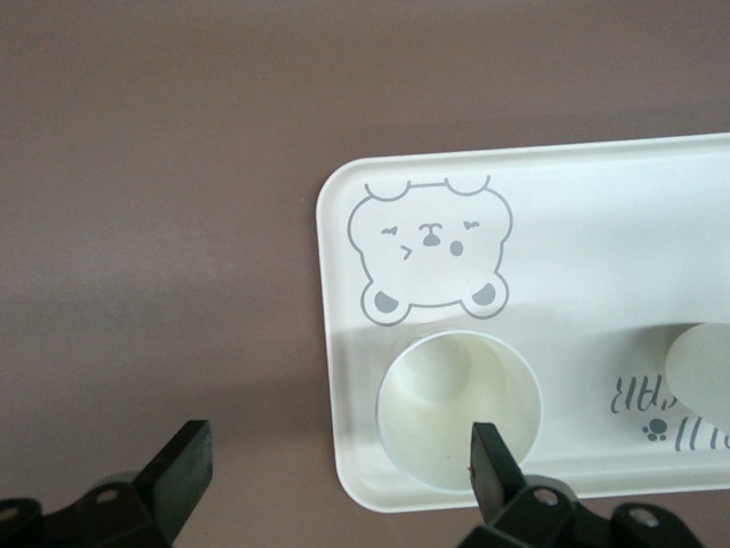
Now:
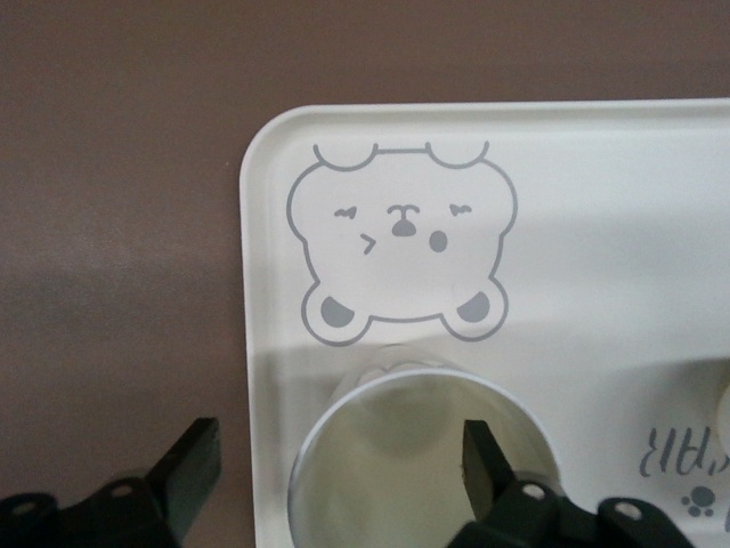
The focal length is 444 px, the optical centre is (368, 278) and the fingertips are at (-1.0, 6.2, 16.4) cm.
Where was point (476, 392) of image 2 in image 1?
[488, 353]
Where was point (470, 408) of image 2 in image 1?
[485, 366]
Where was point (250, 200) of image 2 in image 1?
[324, 225]
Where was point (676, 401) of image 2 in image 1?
[636, 356]
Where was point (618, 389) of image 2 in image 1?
[593, 349]
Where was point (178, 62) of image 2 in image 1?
[268, 129]
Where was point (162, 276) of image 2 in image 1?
[259, 281]
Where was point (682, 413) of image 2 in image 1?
[640, 365]
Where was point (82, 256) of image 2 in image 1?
[203, 269]
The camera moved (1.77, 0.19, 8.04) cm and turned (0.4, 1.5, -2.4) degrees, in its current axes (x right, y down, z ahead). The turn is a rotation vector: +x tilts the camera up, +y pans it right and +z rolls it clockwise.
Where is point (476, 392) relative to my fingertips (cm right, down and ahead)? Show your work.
Match in image 1: (488, 353)
Lens distortion: small
With the camera's turn undone = (488, 353) rotated by (-0.4, -1.5, 2.4) degrees = (472, 360)
Parallax in y = 360 - 392 = -32 px
Pixels from centre = 360 - 278 = 82 px
Depth = (focal length * move down - pixels from centre * move ahead) / parallax = (444 * 0.19 - 82 * 8.04) / (-32) = (84.36 - 659.28) / (-32) = -574.92 / (-32) = 18.0 cm
Right of the camera = (x - centre x) * depth / focal length = (476 - 368) * 18.0 / 444 = 4.4 cm
Down from the camera = (y - centre y) * depth / focal length = (392 - 278) * 18.0 / 444 = 4.6 cm
From the fingertips = (right, down, depth) - fingertips = (4.4, 4.6, 18.0) - (-1.0, 6.2, 16.4) = (5.4, -1.6, 1.6) cm
If I closed now, would that point be between the fingertips? no
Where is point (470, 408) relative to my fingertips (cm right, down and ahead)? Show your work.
Match in image 1: (485, 366)
Lens distortion: small
With the camera's turn undone = (485, 366) rotated by (-0.4, -1.5, 2.4) degrees = (469, 373)
Parallax in y = 373 - 408 = -35 px
Pixels from centre = 373 - 278 = 95 px
Depth = (focal length * move down - pixels from centre * move ahead) / parallax = (444 * 0.19 - 95 * 8.04) / (-35) = (84.36 - 763.8) / (-35) = -679.44 / (-35) = 19.4 cm
Right of the camera = (x - centre x) * depth / focal length = (470 - 368) * 19.4 / 444 = 4.5 cm
Down from the camera = (y - centre y) * depth / focal length = (408 - 278) * 19.4 / 444 = 5.7 cm
From the fingertips = (right, down, depth) - fingertips = (4.5, 5.7, 19.4) - (-1.0, 6.2, 16.4) = (5.5, -0.5, 3.0) cm
If I closed now, would that point be between the fingertips? no
